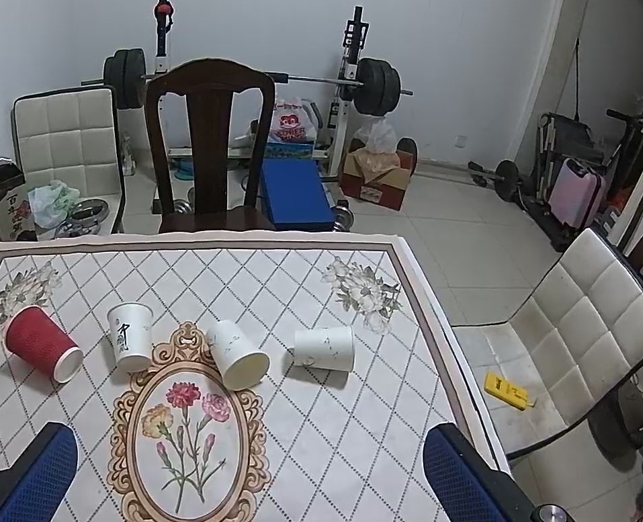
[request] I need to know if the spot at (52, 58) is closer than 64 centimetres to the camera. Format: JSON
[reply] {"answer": false}
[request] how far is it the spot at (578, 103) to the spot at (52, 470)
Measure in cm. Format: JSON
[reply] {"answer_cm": 369.1}
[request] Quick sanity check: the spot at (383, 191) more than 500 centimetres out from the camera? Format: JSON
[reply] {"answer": false}
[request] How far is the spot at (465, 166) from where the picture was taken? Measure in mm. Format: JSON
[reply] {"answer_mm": 3019}
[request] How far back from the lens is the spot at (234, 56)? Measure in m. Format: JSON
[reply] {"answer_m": 2.097}
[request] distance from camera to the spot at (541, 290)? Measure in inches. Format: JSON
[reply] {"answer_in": 43.9}
